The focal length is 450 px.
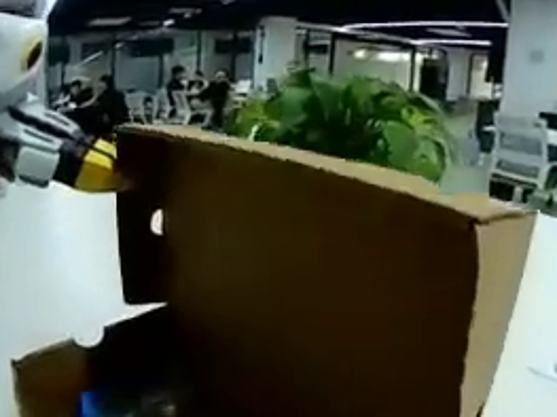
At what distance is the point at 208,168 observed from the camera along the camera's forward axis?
0.907 ft

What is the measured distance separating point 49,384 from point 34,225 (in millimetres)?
730

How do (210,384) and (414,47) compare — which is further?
(414,47)

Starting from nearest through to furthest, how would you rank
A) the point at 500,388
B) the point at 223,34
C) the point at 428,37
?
1. the point at 500,388
2. the point at 428,37
3. the point at 223,34

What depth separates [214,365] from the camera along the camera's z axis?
1.067 ft

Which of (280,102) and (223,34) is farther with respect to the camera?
(223,34)

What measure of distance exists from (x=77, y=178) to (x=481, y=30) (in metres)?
6.059

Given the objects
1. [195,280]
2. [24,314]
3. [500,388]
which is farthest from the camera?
[24,314]

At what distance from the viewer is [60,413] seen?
0.323 m

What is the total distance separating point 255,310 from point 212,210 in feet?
0.222

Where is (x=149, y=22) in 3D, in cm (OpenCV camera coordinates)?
(-208.0, -282.5, 622.1)

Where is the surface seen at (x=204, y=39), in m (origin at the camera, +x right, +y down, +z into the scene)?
(-1.201, -2.520, 6.322)

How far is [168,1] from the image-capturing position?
616.7 centimetres

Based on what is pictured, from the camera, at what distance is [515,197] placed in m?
3.099

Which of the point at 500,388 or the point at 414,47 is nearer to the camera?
the point at 500,388

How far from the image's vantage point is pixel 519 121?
9.931ft

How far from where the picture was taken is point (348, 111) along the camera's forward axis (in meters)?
0.642

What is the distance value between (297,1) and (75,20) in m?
3.369

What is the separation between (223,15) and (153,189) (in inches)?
258.89

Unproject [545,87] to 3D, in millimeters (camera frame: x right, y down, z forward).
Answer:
(3155, -1609, 4653)

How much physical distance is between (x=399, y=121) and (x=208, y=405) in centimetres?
49.5

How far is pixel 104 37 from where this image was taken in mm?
6143

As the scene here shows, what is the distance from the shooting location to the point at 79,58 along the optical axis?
607.8 centimetres
